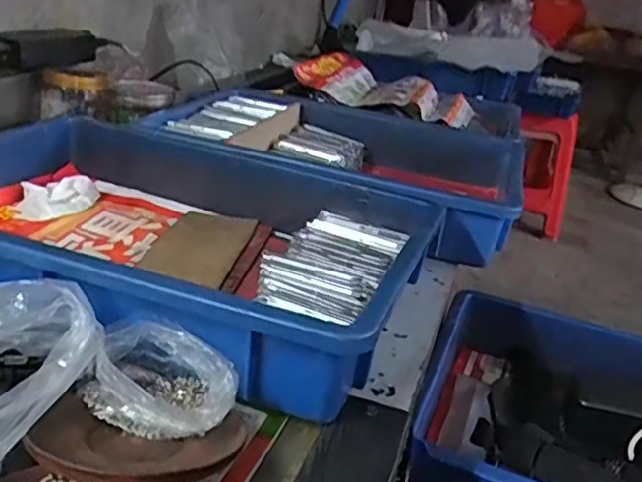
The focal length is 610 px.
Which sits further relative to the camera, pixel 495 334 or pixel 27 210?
pixel 495 334

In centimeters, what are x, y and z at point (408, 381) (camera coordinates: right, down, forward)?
(6.4, 10.2, 44.4)

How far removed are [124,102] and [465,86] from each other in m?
1.02

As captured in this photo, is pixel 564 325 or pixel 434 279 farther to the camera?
pixel 564 325

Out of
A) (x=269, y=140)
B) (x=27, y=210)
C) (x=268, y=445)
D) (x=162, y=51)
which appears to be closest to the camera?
(x=268, y=445)

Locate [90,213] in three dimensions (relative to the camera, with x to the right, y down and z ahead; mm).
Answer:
(-237, -28, 624)

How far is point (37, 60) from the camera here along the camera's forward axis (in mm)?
769

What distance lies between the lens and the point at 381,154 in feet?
3.06

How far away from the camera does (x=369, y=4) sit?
2.13 metres

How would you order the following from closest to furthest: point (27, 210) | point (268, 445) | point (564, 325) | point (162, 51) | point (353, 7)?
point (268, 445) → point (27, 210) → point (564, 325) → point (162, 51) → point (353, 7)

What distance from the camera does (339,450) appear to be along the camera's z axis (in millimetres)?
355

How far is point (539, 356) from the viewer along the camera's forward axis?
69.1 centimetres

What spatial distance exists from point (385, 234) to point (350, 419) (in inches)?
9.60

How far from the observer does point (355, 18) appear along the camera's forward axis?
2006 millimetres

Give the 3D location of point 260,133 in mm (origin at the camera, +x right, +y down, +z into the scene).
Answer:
(-78, -137, 772)

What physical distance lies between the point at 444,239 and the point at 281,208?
6.73 inches

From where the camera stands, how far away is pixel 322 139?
2.822ft

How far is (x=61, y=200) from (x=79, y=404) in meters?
0.32

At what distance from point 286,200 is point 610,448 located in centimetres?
40.0

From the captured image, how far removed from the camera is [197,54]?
1087 millimetres

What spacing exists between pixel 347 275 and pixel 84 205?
0.993 ft

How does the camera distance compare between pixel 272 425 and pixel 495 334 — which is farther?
pixel 495 334

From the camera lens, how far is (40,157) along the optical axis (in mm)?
647
